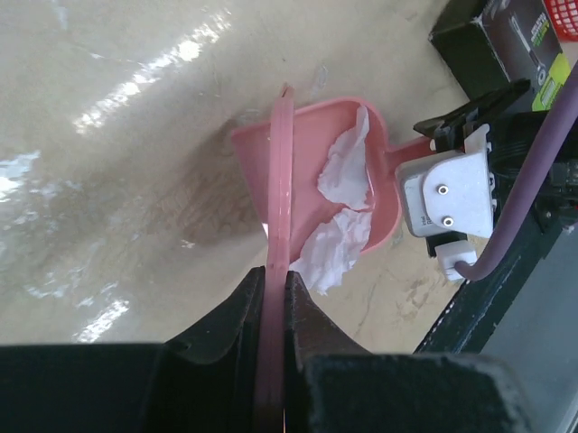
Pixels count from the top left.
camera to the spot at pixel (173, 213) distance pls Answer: 10.3 inches
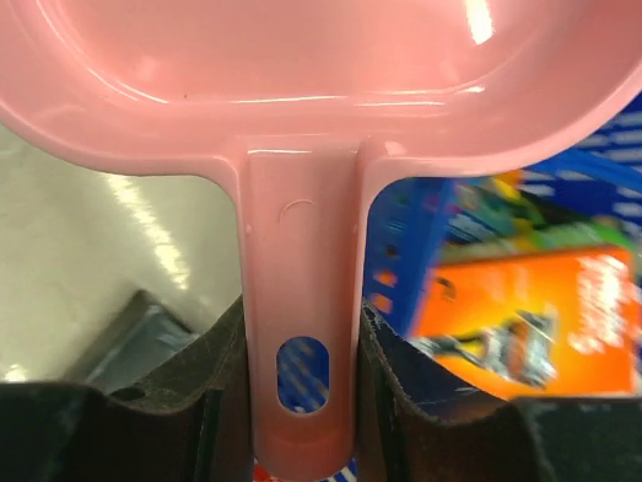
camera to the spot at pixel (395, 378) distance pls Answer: 3.4 inches
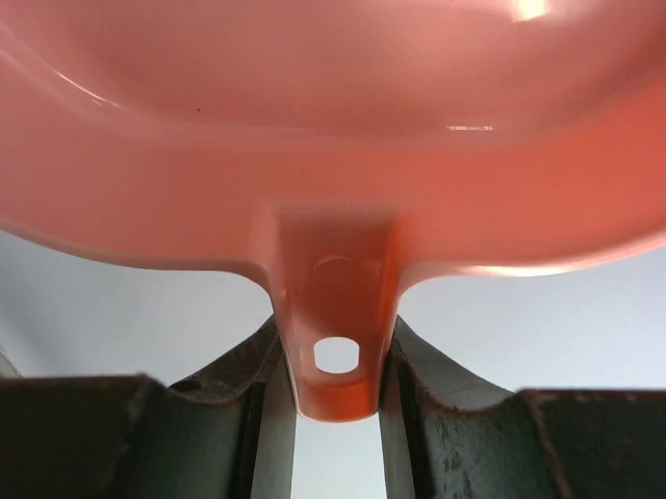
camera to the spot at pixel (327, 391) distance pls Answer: 4.4 inches
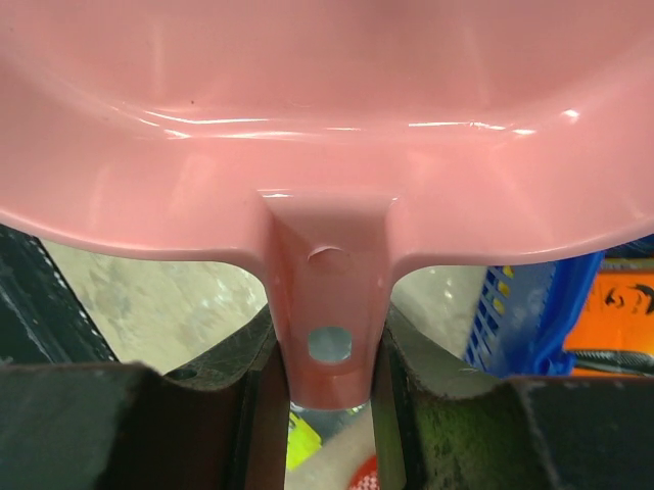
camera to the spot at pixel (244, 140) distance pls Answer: 3.5 inches
